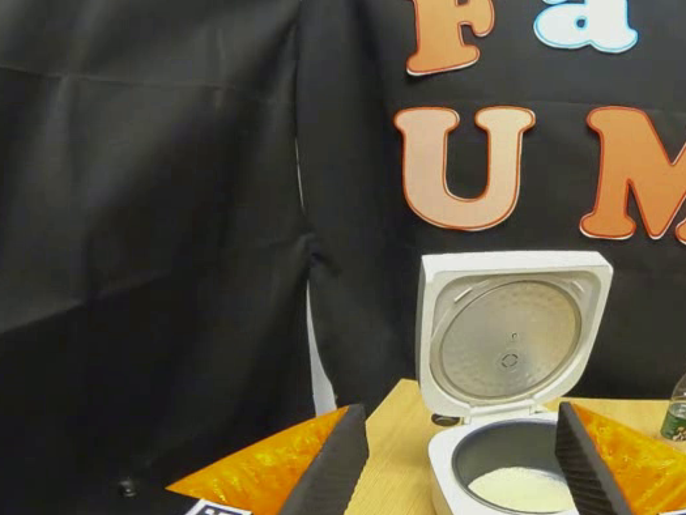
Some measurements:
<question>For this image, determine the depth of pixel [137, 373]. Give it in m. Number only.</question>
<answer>0.707</answer>
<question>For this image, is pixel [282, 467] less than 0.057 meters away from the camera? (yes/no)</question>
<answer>No.</answer>
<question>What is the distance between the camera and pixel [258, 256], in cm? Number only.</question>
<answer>99.1</answer>
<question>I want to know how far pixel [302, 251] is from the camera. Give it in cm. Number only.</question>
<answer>109.5</answer>
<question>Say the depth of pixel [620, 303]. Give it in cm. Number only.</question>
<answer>72.7</answer>
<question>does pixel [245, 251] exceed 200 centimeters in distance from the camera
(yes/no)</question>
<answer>No.</answer>
